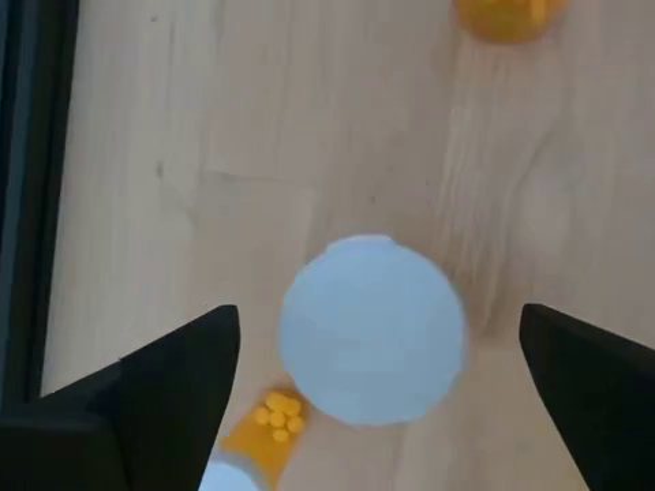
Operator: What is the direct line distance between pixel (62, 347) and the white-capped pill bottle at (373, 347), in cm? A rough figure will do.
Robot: roughly 16 cm
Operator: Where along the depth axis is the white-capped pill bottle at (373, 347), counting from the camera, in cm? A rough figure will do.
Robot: The camera is 10 cm from the white-capped pill bottle at (373, 347).
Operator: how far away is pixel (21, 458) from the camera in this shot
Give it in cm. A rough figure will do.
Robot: Pixel (21, 458) sits about 5 cm away.
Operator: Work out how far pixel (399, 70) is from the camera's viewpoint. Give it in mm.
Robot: Approximately 163 mm.
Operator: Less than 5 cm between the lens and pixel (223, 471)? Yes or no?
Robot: no
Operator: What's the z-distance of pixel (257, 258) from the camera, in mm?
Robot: The depth is 176 mm.
